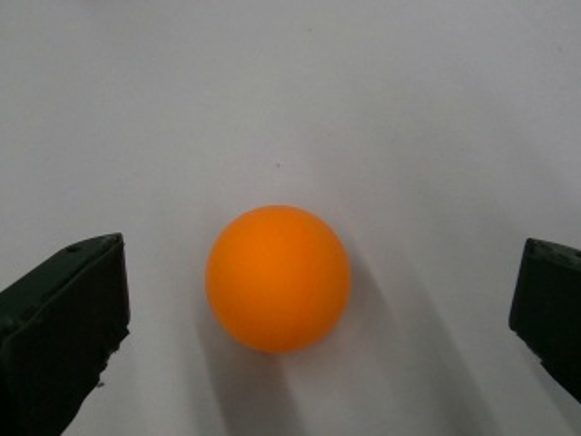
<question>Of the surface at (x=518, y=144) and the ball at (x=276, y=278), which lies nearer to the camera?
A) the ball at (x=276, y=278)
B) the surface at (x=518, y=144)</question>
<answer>A</answer>
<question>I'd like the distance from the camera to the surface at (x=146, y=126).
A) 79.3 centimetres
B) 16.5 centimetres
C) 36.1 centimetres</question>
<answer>B</answer>
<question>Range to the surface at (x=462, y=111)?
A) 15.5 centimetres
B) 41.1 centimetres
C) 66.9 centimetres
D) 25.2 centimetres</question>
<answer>A</answer>
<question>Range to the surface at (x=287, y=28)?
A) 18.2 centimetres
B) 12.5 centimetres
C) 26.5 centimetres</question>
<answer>A</answer>
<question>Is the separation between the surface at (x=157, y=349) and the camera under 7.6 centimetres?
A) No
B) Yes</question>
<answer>A</answer>
